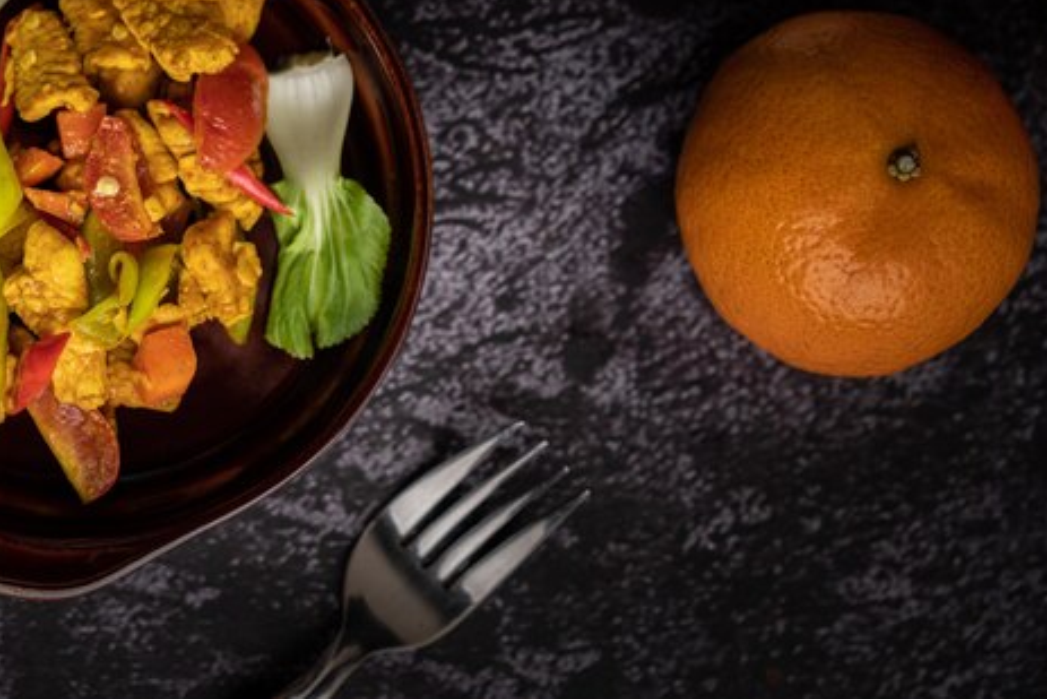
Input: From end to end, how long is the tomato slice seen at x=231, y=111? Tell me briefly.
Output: Maybe 2.9 cm.
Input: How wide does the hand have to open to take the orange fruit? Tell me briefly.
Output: 8.2 cm or so.
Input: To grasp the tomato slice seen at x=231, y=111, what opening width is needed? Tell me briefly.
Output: Close to 1.6 cm.
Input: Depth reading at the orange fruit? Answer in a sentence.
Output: The camera is 52.7 cm from the orange fruit.
